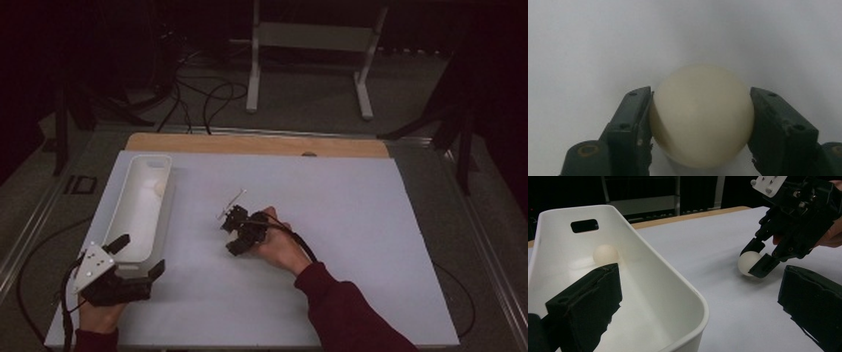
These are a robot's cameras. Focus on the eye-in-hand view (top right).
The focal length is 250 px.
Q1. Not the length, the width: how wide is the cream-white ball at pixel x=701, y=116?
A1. around 3.0 cm

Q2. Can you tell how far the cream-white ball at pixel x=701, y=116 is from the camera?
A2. around 7.2 cm

